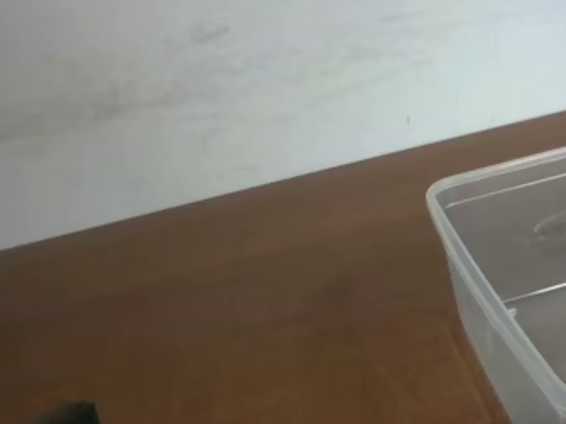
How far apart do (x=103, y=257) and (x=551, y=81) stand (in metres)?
0.522

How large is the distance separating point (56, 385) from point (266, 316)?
0.508 feet

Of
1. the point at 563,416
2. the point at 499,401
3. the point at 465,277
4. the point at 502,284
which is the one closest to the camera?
the point at 563,416

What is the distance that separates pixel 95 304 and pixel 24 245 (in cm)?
20.0

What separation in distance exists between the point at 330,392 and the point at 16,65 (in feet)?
1.475

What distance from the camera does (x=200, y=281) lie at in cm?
48.8

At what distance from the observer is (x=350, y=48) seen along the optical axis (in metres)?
0.577

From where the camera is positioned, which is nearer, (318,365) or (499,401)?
(499,401)

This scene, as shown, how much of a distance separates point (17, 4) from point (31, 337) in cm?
30.5

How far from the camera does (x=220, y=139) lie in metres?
0.612

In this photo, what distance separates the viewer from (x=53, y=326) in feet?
1.595

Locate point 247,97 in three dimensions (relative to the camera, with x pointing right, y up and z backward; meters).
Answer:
(-0.035, 0.120, -0.594)

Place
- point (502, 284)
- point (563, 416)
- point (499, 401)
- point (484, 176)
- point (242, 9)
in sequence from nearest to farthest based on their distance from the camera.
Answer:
1. point (563, 416)
2. point (499, 401)
3. point (484, 176)
4. point (502, 284)
5. point (242, 9)

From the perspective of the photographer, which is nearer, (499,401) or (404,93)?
(499,401)

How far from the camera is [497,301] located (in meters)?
0.222

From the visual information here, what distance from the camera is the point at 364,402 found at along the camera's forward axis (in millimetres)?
316

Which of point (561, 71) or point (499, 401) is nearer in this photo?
point (499, 401)

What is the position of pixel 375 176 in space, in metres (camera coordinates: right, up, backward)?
(0.100, 0.038, -0.580)

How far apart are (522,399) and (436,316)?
13.9 cm

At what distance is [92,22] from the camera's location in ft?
1.841

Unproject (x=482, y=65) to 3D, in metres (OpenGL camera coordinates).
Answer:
(0.221, 0.163, -0.587)

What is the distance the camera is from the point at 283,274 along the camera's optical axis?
46.0 cm

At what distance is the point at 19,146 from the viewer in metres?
0.607
